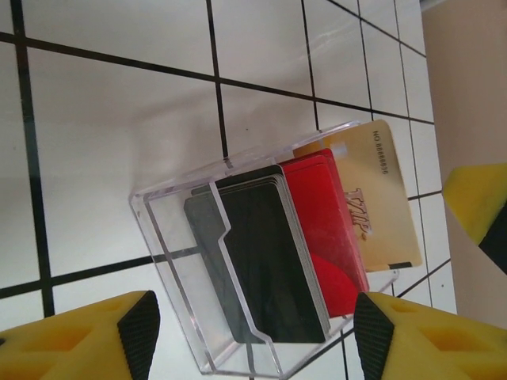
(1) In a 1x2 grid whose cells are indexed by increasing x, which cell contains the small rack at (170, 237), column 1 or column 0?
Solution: column 0
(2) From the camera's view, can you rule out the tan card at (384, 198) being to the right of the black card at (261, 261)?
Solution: no
